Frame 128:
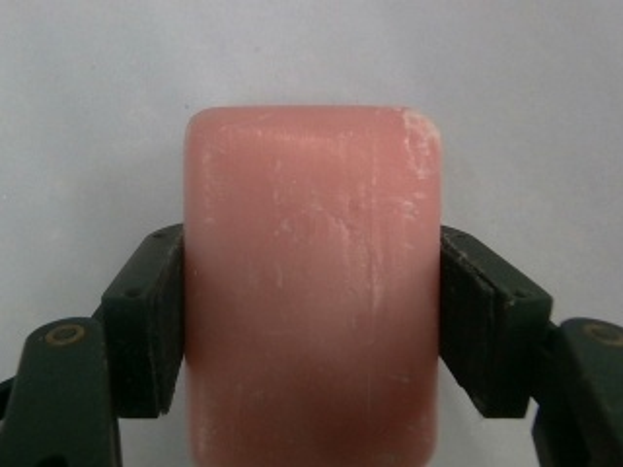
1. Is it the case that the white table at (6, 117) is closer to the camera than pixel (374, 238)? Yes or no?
No
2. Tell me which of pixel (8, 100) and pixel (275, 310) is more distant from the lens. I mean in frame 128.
Pixel (8, 100)
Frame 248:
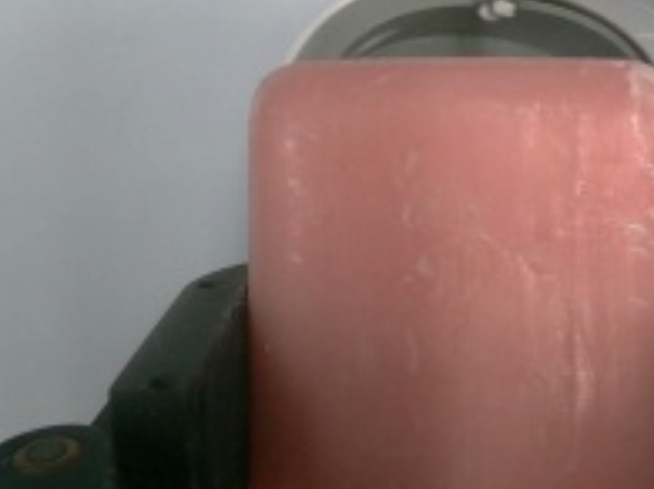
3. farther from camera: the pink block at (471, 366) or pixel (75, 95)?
Pixel (75, 95)
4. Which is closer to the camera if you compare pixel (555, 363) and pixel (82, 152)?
Pixel (555, 363)
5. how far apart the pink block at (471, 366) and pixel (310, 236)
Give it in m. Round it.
0.02 meters
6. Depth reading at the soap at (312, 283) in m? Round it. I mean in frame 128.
0.07 meters
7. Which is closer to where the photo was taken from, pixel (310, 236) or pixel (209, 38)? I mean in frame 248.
Pixel (310, 236)
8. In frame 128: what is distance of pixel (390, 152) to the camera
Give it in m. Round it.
0.07 meters
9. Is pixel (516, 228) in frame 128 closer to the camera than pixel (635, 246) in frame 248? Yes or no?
No
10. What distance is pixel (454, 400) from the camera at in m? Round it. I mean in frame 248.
0.08 meters
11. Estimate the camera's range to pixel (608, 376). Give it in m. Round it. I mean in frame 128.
0.06 meters
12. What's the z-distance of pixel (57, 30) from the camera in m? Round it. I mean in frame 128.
0.10 meters
